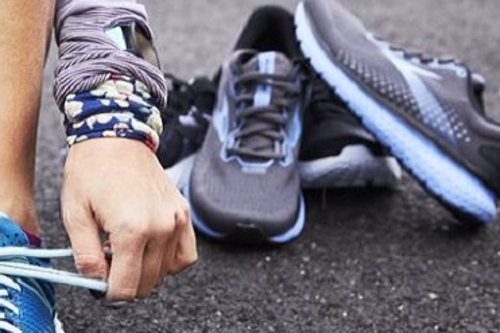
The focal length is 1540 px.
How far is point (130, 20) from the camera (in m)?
0.990
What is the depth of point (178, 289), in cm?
112.7
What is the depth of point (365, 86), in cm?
124.6
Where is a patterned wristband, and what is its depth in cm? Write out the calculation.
Pixel: (113, 113)
Opposite edges: (65, 112), (159, 113)
Size in the image = sqrt((159 - 65)^2 + (113 - 112)^2) = 94 px
Physical size: about 5.6 cm
Distance = focal length * physical size / size in the image = 1540 * 5.6 / 94 = 91.7 cm
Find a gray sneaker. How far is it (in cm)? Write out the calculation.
Pixel: (252, 153)
Opposite edges: (240, 241), (266, 51)
Size in the image = sqrt((266 - 240)^2 + (241 - 51)^2) = 192 px
Physical size: about 15.7 cm
Distance = focal length * physical size / size in the image = 1540 * 15.7 / 192 = 125.9 cm
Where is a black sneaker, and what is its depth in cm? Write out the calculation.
Pixel: (322, 122)
Opposite edges: (169, 86), (398, 165)
Size in the image = sqrt((398 - 169)^2 + (165 - 86)^2) = 242 px
Physical size: about 20.7 cm
Distance = focal length * physical size / size in the image = 1540 * 20.7 / 242 = 131.7 cm
